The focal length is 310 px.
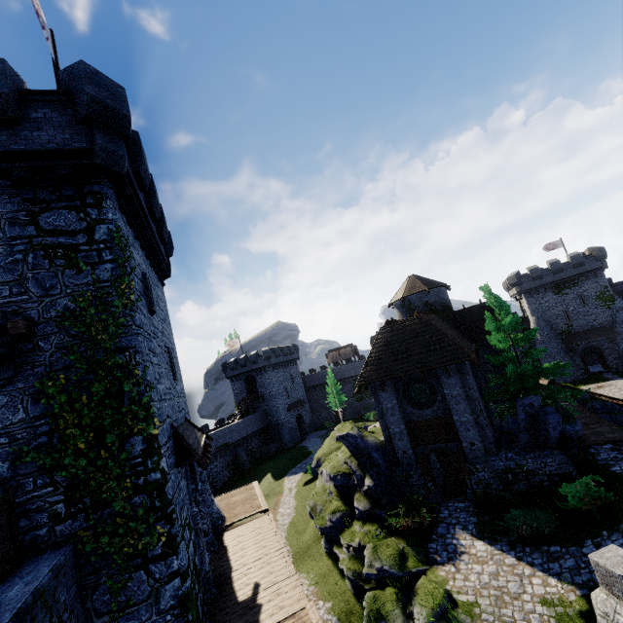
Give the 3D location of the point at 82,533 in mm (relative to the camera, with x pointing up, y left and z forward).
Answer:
(-5392, 5557, 7551)

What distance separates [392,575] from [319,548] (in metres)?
8.23

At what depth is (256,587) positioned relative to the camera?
34.0 ft

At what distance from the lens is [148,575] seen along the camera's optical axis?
7.71m

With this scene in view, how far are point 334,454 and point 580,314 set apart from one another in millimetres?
43114

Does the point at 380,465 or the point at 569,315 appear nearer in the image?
the point at 380,465

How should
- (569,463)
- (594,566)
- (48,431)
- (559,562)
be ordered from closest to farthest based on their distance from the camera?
(48,431) < (594,566) < (559,562) < (569,463)

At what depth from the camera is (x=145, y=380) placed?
8898mm

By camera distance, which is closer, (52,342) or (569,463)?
(52,342)

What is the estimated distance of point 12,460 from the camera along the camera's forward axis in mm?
7363

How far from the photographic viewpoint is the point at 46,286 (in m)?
8.57

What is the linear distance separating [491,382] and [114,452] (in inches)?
766

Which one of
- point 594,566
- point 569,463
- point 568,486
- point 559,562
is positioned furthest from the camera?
point 569,463

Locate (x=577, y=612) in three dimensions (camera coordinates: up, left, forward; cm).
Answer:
(-994, -878, 1027)

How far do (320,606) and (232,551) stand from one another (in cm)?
718

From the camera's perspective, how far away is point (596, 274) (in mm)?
43688

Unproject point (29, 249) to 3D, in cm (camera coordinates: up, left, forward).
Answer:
(172, 785, 867)

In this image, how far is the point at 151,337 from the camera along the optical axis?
1094 centimetres

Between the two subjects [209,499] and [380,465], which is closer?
[209,499]

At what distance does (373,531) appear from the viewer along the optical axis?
645 inches

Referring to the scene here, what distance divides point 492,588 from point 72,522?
1468 cm

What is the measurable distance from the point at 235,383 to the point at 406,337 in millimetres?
45961

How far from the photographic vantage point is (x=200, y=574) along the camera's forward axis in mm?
10016
